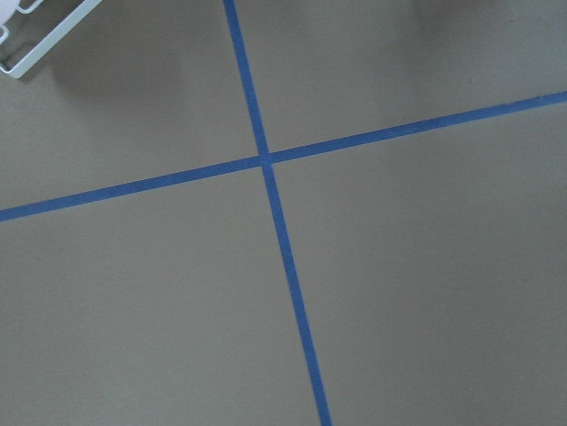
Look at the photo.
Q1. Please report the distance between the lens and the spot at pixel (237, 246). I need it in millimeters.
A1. It's 380 mm away.

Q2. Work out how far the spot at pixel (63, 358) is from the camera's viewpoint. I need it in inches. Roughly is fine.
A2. Approximately 15 in.

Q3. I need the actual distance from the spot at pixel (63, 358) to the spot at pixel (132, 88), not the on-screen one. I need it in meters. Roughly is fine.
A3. My estimate is 0.25 m.

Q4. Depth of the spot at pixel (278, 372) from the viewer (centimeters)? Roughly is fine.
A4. Roughly 38 cm from the viewpoint.

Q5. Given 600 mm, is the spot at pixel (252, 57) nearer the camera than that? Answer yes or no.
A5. yes

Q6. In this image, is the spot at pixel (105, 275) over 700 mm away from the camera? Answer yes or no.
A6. no

